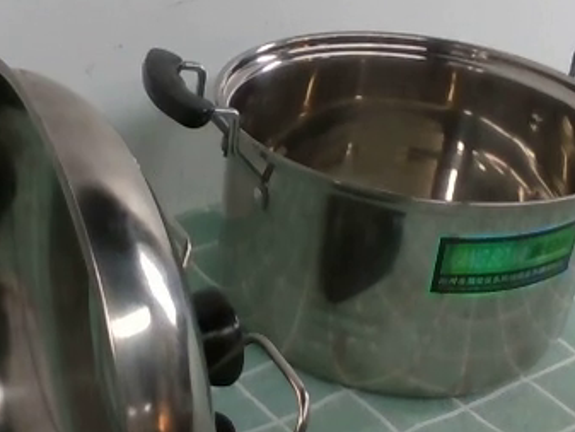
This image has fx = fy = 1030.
Operator: In this picture, how far from the camera is point (389, 120)? A rough figure will do.
Robot: 68 cm.
Operator: Point (280, 251) closer than point (475, 31)? True or false?
Robot: True.
Operator: Tell me if point (458, 164) is farther away than point (103, 185). True or false?
Robot: True.
Operator: How far do you reckon point (280, 251) is from point (103, 185)? A rough figure will do.
Robot: 29 cm.
Operator: Find the distance between point (181, 344) and the camera. A rough figure will do.
Robot: 27 cm.
Operator: I need the actual distance from point (181, 344) to point (458, 164), not the on-screen one. A rough figure will do.
Robot: 44 cm.
Operator: distance from camera to point (429, 347)? A rough figure will do.
Robot: 54 cm.
